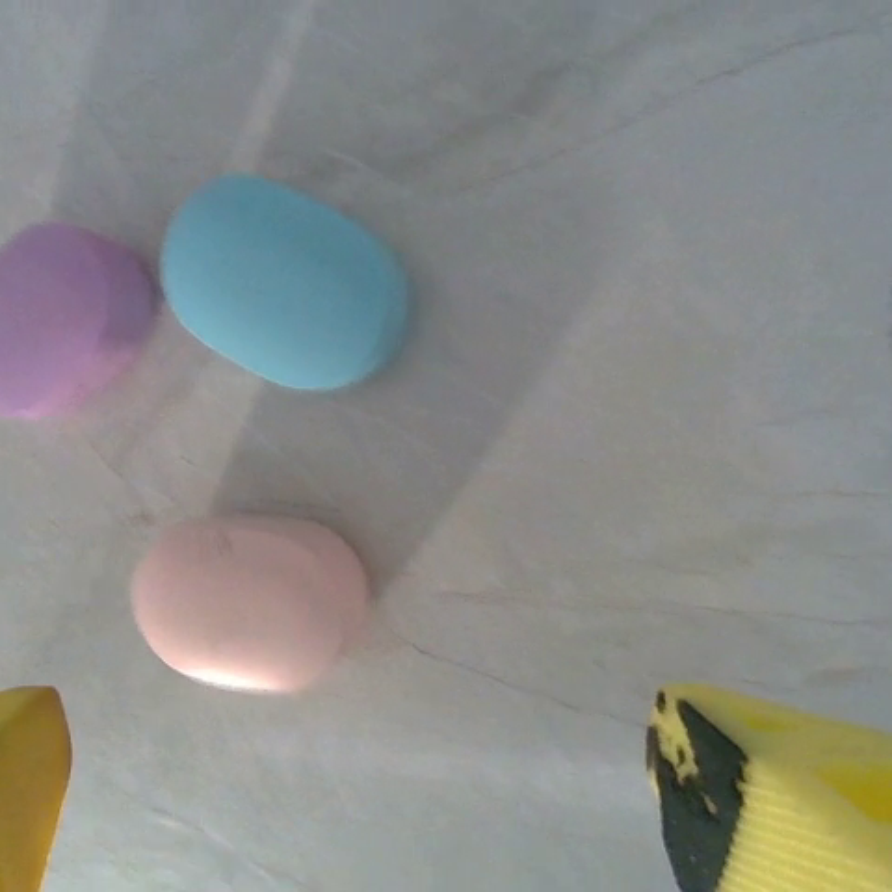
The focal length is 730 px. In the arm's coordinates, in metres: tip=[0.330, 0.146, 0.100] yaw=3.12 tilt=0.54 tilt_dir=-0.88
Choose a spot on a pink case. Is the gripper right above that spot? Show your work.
Pink case: at (251, 599)
Where the gripper would land: (491, 570)
Gap right in the image ≈ -0.052 m
Gap up in the image ≈ -0.005 m
Image right, in the arm's axes = (cos(yaw), sin(yaw)) = (cos(3.12), sin(3.12)) = (-1.000, 0.022)
Image up, in the arm's axes = (-sin(yaw), cos(yaw)) = (-0.022, -1.000)
Move = gap right × image right + gap up × image up = -0.052 × (-1.000, 0.022) + (-0.005) × (-0.022, -1.000) = (0.052, 0.004) m
New position = tip + move = (0.330, 0.146) + (0.052, 0.004) = (0.382, 0.150) m
Distance to move = √(0.052² + 0.004²) = 0.052 m
Lined up (within 0.02 m)? 0.052 ≥ 0.02, so no
